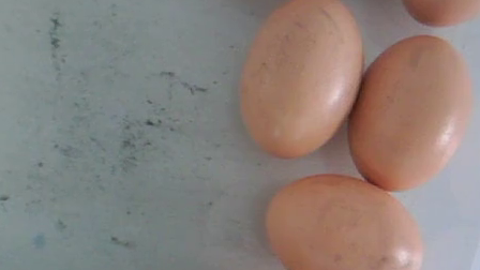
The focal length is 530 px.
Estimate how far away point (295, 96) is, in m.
0.172
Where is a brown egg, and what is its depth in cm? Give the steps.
Pixel: (305, 60)
Edges: (249, 56), (356, 95)
Apparent size = √((356 - 249)² + (95 - 56)²) = 114 px
Physical size ≈ 3.9 cm
Depth = focal length × physical size / apparent size = 530 × 3.9 / 114 = 18.1 cm
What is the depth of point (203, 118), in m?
0.205
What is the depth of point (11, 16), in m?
0.192
